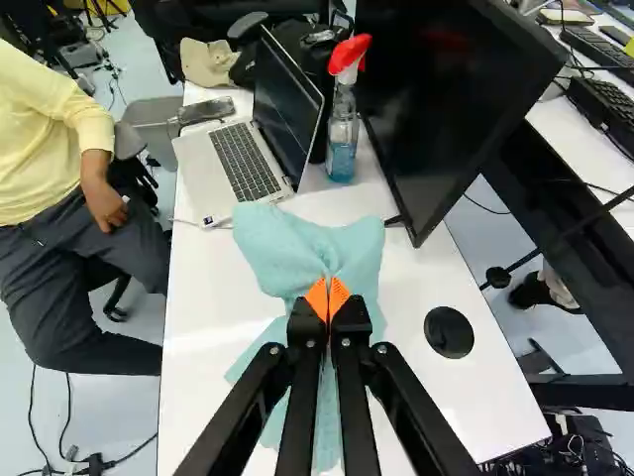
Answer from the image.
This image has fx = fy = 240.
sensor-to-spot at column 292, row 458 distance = 8 centimetres
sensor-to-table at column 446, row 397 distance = 38 centimetres
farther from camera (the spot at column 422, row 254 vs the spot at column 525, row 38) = the spot at column 422, row 254
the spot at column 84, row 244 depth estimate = 70 centimetres
